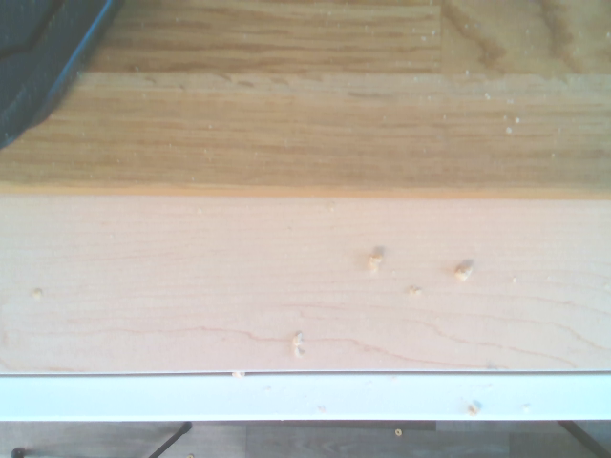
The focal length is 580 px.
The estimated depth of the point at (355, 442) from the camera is 83 cm.
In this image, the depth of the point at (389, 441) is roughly 83 cm.
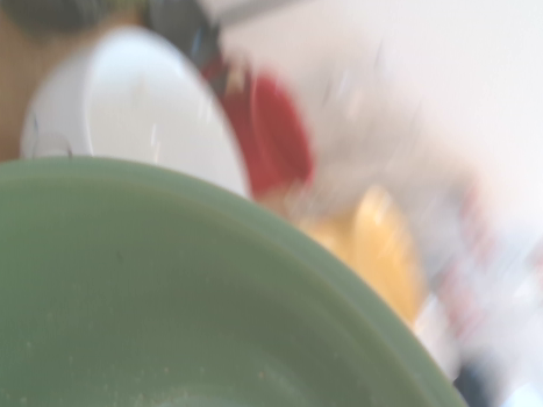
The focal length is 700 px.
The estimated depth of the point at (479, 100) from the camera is 62 cm.
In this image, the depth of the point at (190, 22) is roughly 52 cm.
